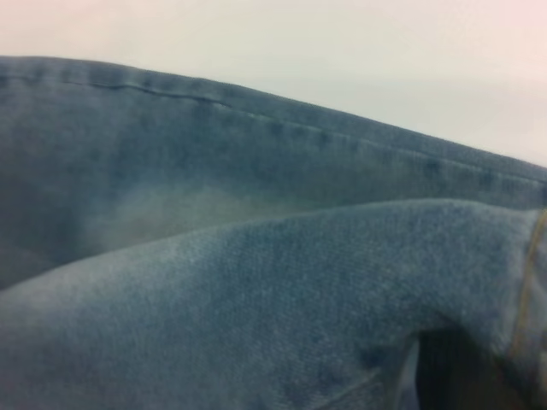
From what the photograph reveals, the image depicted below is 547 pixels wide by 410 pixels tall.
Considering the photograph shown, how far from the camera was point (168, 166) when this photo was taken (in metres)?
0.345

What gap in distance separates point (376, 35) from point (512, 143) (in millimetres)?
119

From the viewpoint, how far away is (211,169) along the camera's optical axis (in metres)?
0.338

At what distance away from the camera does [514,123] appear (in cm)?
31.4

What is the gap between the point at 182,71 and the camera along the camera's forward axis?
379 millimetres

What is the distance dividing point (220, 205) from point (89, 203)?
9.1 cm

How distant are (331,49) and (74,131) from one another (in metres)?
0.187

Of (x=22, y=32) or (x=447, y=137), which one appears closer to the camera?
(x=447, y=137)

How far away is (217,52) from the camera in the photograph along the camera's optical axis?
0.380m

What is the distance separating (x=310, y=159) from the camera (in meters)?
0.325

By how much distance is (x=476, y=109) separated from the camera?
32.2 centimetres

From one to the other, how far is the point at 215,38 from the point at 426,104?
0.528ft

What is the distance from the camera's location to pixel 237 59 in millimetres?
374

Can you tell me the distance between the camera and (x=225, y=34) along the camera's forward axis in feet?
1.265

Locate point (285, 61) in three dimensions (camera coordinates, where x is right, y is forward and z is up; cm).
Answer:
(1.1, 36.8, 10.4)

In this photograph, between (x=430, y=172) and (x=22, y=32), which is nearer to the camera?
(x=430, y=172)

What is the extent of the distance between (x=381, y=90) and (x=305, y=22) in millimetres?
85

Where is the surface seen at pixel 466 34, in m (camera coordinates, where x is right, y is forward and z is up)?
(0.130, 0.347, 0.116)

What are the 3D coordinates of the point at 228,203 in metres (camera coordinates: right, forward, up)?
(-0.025, 0.329, 0.004)

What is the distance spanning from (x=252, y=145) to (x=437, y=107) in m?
0.118
